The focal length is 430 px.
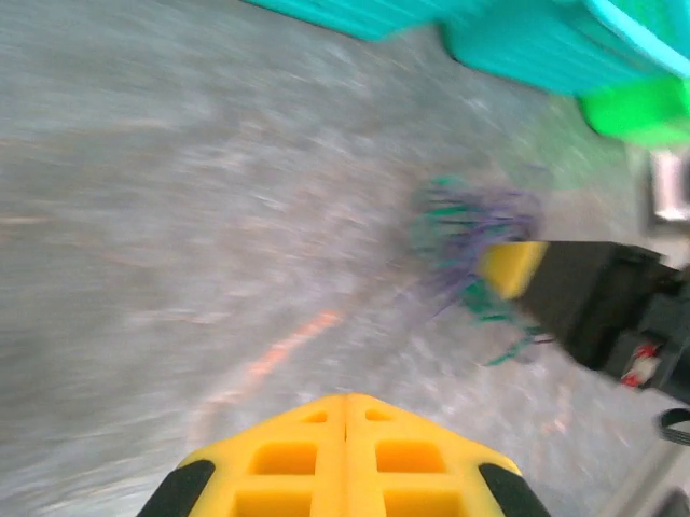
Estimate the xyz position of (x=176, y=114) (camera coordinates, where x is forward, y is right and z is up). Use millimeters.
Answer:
(176, -68, 60)

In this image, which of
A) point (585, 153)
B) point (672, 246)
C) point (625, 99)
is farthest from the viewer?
point (672, 246)

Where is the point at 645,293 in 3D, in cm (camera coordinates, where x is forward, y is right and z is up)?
(19.9, 14.5, -1.6)

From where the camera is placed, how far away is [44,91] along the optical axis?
147mm

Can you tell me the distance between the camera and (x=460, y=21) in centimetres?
29.6

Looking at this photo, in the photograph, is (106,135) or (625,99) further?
(625,99)

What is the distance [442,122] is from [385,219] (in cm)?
10.2

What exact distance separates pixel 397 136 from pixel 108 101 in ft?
0.53

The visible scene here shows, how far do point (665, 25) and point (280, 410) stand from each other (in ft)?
1.53

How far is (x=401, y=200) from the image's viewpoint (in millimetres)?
254

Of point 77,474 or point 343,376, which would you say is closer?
point 77,474

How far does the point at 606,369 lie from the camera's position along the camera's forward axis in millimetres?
190

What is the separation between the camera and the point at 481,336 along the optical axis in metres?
0.28

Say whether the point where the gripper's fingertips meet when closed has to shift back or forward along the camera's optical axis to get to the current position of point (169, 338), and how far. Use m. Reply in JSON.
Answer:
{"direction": "forward", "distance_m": 0.064}

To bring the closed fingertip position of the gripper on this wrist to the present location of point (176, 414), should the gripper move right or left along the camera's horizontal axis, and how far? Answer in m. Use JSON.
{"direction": "left", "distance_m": 0.061}

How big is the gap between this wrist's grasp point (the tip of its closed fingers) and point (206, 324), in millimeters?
92

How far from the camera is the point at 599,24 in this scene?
244mm

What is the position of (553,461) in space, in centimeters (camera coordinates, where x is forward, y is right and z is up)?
(30.5, 15.5, -14.7)

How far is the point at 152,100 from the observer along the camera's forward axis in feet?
0.56

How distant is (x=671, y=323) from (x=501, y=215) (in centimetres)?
15.9

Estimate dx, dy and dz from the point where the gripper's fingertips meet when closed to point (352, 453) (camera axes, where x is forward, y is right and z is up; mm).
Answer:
(-27, 1, 4)

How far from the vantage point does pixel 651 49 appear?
27.1cm

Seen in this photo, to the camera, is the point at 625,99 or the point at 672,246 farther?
the point at 672,246

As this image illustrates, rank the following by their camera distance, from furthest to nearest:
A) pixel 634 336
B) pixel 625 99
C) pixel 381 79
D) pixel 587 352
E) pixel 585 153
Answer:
pixel 585 153, pixel 625 99, pixel 381 79, pixel 587 352, pixel 634 336

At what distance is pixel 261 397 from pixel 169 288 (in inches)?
2.31

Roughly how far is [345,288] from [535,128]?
11.19 inches

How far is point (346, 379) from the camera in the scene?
0.20m
